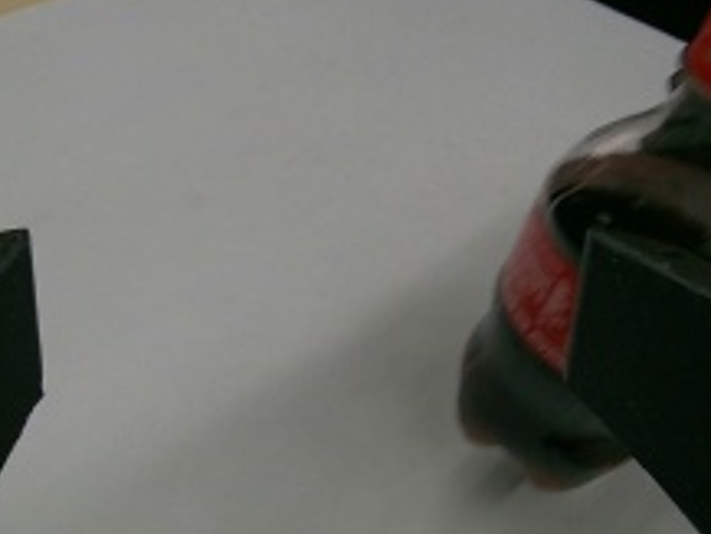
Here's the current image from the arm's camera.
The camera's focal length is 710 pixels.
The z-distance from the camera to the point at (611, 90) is 49.5 centimeters.
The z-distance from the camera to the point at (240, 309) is 31.5 centimeters.
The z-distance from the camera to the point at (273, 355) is 30.3 centimeters.
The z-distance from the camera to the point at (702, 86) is 15.3 centimeters.
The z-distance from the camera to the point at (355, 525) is 26.0 centimeters.
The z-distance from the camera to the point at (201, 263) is 32.8 centimeters.
